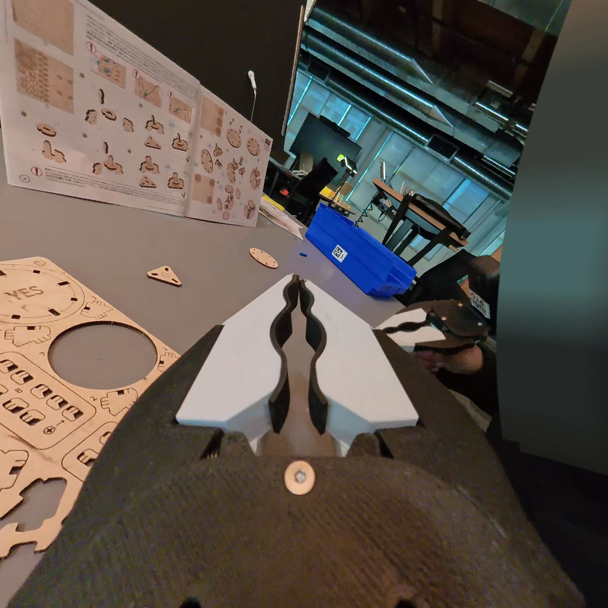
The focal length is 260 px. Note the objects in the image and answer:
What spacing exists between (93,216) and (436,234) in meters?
1.852

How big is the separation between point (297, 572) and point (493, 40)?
16.266 feet

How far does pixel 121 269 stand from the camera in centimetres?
22.2

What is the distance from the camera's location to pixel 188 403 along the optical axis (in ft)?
0.224

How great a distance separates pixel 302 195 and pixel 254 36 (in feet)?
7.586

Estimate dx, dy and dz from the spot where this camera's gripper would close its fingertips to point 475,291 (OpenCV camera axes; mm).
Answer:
(220, -1, 175)

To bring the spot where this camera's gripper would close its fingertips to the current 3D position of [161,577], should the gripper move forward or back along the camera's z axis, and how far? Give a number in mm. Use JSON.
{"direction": "back", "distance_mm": 114}

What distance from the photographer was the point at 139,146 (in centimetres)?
29.9

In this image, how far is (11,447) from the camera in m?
0.105

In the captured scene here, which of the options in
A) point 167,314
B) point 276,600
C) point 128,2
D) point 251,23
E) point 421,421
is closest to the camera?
point 276,600

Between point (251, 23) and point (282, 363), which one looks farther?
point (251, 23)

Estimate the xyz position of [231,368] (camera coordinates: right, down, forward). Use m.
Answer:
(-0.022, 0.020, 0.079)

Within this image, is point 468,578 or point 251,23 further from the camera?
point 251,23

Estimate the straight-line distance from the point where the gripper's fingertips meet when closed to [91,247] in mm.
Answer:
201

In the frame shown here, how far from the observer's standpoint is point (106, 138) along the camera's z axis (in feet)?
0.892

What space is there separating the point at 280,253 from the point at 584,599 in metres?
0.498

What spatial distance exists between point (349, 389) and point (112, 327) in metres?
0.177

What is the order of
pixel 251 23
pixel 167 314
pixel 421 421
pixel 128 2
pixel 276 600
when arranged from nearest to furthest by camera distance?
pixel 276 600, pixel 421 421, pixel 167 314, pixel 128 2, pixel 251 23

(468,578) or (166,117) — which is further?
(166,117)

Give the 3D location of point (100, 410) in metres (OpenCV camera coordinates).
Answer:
(-0.105, 0.055, 0.132)

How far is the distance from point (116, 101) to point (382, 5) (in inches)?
216.78

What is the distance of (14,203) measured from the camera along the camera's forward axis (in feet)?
0.690

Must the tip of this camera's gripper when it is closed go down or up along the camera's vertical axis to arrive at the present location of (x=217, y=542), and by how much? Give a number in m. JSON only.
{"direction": "down", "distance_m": 0.054}

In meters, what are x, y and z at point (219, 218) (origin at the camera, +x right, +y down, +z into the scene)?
(-0.145, -0.146, 0.436)

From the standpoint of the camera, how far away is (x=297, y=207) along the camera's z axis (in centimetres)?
265.8

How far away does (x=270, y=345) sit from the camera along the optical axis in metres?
0.087

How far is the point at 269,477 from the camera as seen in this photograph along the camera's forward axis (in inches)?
1.98
